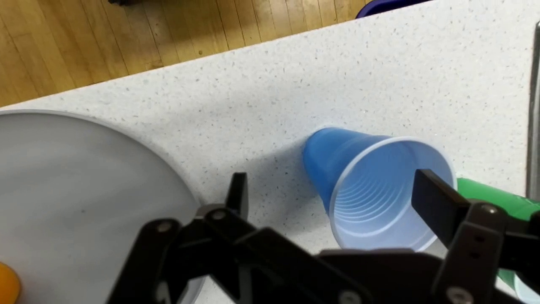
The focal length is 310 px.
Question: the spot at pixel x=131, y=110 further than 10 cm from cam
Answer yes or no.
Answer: yes

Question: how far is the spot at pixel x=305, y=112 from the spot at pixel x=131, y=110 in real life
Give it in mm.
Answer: It's about 157 mm.

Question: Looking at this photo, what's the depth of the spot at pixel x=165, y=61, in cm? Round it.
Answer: The camera is 105 cm from the spot at pixel x=165, y=61.

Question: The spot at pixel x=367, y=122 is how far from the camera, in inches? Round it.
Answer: The camera is 12 in from the spot at pixel x=367, y=122.

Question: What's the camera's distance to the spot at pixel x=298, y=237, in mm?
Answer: 337 mm from the camera.

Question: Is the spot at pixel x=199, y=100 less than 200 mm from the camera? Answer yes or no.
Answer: no

